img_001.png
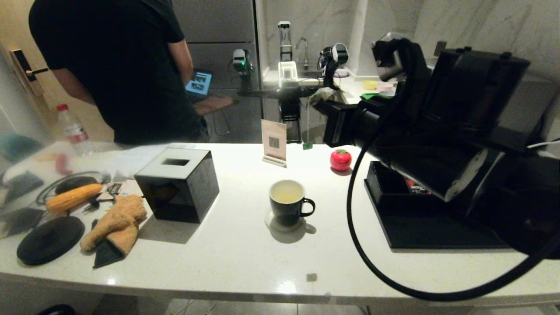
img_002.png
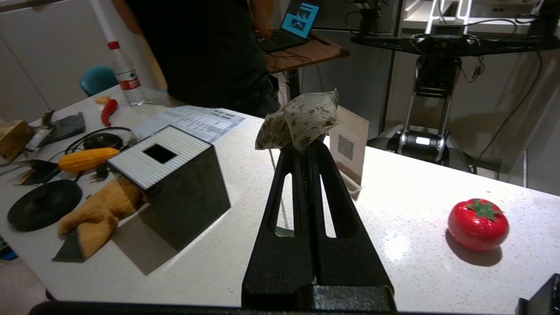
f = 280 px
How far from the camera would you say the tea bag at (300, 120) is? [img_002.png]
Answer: The tea bag at (300, 120) sits about 0.105 metres away.
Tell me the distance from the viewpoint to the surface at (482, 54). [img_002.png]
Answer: 1.014 metres or so.
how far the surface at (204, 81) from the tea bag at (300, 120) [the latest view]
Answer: Around 0.834 metres.
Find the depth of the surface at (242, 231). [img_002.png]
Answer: Its depth is about 0.517 metres.
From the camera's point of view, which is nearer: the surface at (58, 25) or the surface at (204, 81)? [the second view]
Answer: Going with the surface at (204, 81).
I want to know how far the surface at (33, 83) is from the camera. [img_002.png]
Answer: Approximately 1.817 metres.
